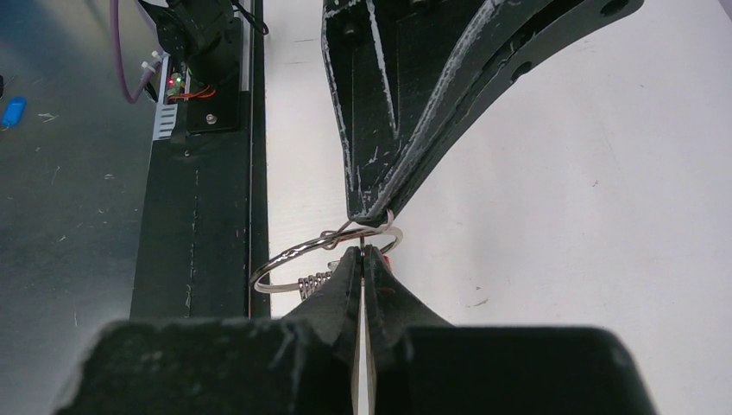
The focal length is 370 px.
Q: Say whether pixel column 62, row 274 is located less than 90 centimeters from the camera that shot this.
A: Yes.
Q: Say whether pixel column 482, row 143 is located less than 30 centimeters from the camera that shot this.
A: No.
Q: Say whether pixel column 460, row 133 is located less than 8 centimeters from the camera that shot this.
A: No.
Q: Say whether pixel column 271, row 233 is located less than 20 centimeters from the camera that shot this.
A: No.
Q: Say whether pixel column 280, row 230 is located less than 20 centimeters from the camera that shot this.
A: No.
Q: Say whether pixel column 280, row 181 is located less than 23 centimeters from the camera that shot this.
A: No.
